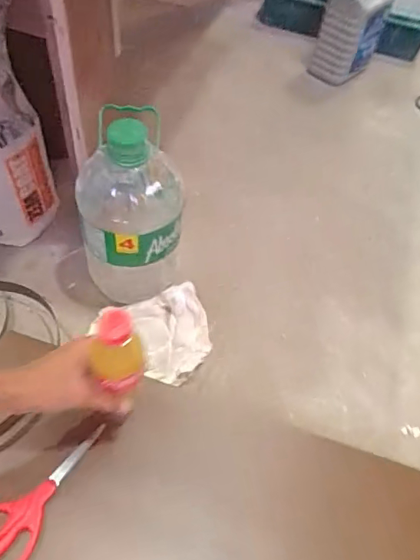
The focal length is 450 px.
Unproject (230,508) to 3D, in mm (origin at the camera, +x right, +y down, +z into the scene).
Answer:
(23, 257, 530)

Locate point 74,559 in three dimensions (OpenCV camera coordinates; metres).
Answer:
(-0.138, 0.284, 0.477)

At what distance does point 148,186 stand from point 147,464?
33.4 centimetres

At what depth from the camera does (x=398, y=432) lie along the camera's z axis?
0.667 meters

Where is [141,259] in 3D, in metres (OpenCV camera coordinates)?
(-0.095, -0.029, 0.618)

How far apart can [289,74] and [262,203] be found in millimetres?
530

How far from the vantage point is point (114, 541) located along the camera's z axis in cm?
49.4

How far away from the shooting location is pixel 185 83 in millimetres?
1105

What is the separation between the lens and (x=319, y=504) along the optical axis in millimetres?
545

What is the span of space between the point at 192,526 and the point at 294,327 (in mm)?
335

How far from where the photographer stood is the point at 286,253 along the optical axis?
0.823 m

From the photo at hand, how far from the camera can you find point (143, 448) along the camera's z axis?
557mm

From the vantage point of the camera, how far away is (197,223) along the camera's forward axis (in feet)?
2.676

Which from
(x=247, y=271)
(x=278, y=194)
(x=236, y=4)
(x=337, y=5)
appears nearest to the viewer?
(x=247, y=271)

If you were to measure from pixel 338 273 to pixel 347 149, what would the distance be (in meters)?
0.392

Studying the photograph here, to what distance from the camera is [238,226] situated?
0.843 metres

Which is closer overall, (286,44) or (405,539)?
(405,539)

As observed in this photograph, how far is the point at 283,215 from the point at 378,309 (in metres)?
0.251

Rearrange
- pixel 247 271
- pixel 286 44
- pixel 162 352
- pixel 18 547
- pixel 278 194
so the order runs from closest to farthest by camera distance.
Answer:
1. pixel 18 547
2. pixel 162 352
3. pixel 247 271
4. pixel 278 194
5. pixel 286 44

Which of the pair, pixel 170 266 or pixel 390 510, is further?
pixel 170 266

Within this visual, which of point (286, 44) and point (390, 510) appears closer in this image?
point (390, 510)

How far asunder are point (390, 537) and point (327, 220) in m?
0.544

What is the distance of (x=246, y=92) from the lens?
3.757 feet
